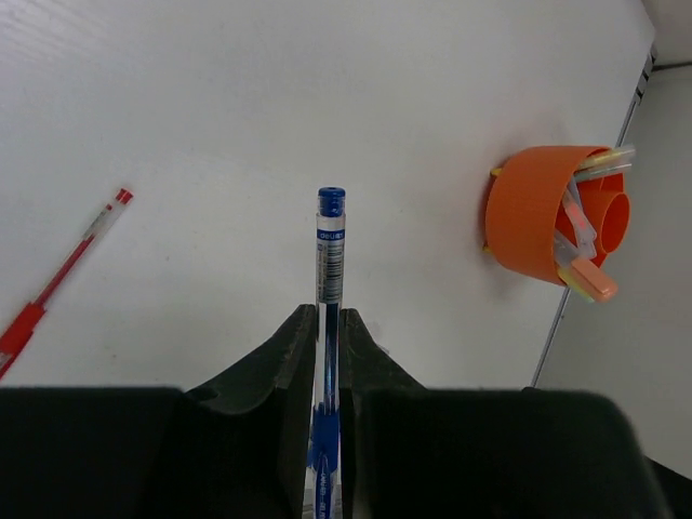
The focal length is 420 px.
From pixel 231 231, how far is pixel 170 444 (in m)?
0.280

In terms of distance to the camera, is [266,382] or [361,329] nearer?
[266,382]

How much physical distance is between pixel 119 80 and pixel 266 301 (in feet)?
0.585

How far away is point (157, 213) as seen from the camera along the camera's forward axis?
0.891 ft

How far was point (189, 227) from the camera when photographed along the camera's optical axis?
28.6 cm

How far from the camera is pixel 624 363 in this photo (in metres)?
0.674

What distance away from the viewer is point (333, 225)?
132 mm

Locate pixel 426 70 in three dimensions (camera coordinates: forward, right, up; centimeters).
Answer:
(37.8, 7.6, 17.6)

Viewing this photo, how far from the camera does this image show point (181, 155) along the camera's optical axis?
10.71 inches

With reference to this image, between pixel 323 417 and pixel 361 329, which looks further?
pixel 323 417

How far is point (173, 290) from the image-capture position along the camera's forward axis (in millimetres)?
289

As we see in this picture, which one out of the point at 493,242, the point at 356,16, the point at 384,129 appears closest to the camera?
the point at 356,16

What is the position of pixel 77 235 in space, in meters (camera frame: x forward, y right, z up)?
(0.248, -0.157, 0.018)

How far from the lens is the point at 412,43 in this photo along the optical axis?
0.362 m

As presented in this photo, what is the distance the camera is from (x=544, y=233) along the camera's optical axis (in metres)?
0.397

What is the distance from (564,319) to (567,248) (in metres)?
0.413

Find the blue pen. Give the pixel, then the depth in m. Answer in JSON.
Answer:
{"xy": [330, 249], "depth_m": 0.134}

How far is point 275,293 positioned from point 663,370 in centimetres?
63.3
